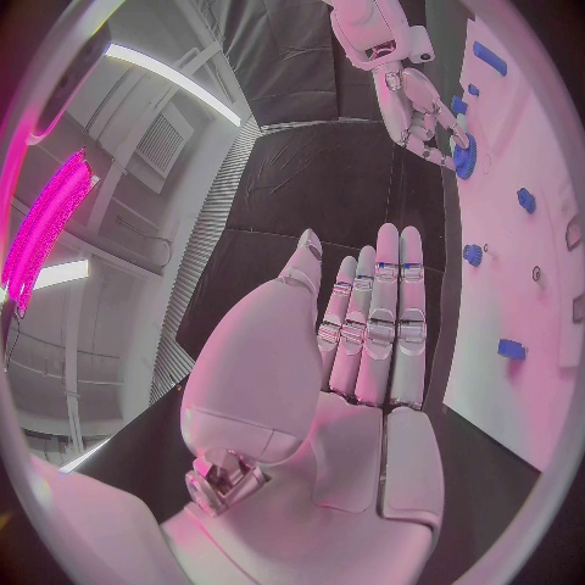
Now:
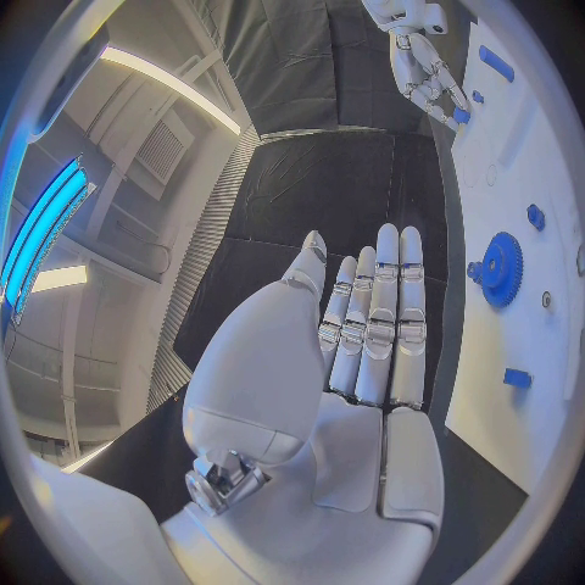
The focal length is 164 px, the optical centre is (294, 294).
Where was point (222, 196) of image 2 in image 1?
[223, 188]
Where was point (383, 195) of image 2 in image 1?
[383, 187]
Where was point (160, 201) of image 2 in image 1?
[160, 194]
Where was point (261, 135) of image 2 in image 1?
[261, 127]
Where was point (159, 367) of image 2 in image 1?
[161, 359]
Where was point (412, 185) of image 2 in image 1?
[412, 178]
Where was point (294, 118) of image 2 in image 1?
[294, 110]
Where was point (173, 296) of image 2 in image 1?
[175, 288]
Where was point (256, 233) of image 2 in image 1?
[257, 224]
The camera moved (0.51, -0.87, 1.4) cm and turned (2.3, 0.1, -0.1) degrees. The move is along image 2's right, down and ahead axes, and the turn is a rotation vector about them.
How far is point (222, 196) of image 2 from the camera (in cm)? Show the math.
In image 1: (223, 188)
Lens distortion: too large to triangulate
Depth by eye ≈ 118.2 cm
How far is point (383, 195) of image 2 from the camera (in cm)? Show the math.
In image 1: (383, 187)
Lens distortion: too large to triangulate
Depth by eye ≈ 69.0 cm
